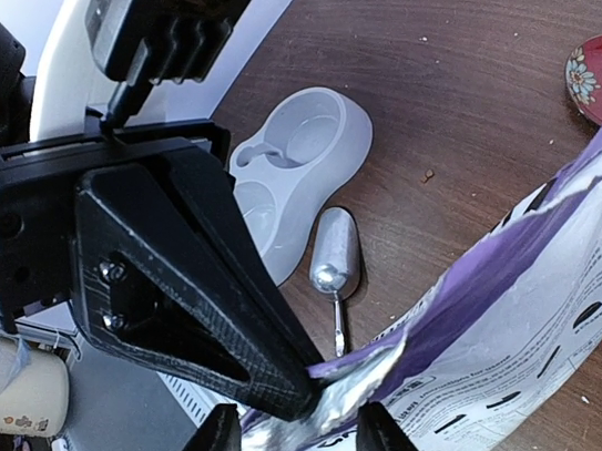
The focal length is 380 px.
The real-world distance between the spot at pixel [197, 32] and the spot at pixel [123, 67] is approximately 0.8 inches.
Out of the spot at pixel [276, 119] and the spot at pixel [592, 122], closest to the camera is the spot at pixel [592, 122].
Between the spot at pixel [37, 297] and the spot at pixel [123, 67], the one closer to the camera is the spot at pixel [123, 67].
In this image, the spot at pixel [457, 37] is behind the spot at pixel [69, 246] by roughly 14.6 inches.
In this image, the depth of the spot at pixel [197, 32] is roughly 3.2 inches.
